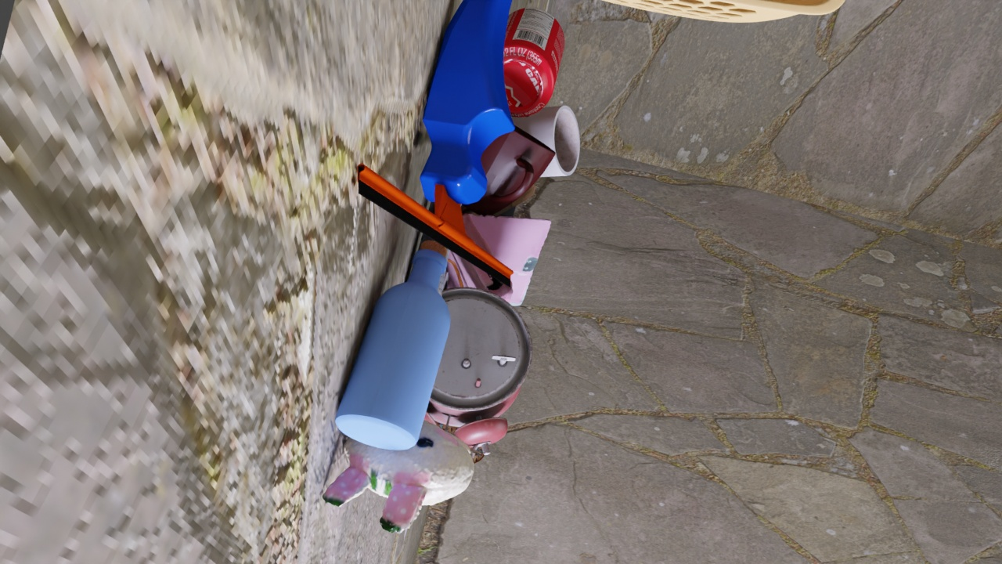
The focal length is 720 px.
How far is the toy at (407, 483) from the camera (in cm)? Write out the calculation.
Endpoints: (346, 440), (460, 494)
Physical size ≈ 7.9 cm
Size in the image = √((460 - 346)² + (494 - 440)²) = 126 px
Depth = focal length · physical size / size in the image = 720 · 7.9 / 126 = 45.1 cm
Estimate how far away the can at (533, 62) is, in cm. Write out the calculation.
Endpoints: (537, 8), (520, 117)
Physical size ≈ 11.4 cm
Size in the image = √((537 - 520)² + (117 - 8)²) = 110 px
Depth = focal length · physical size / size in the image = 720 · 11.4 / 110 = 74.6 cm
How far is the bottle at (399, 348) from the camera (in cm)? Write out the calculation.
Endpoints: (436, 251), (370, 446)
Physical size ≈ 12.5 cm
Size in the image = √((436 - 370)² + (446 - 251)²) = 206 px
Depth = focal length · physical size / size in the image = 720 · 12.5 / 206 = 43.7 cm
